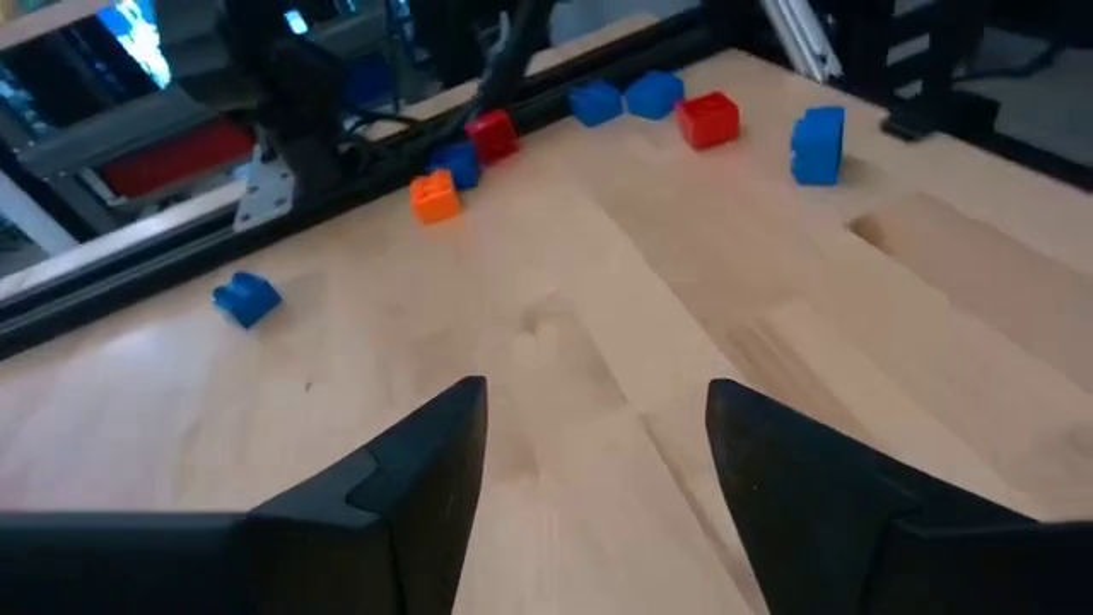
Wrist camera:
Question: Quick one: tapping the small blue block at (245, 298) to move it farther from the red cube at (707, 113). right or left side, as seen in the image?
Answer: right

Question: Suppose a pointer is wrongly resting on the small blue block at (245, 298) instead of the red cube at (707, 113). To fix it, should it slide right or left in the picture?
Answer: right

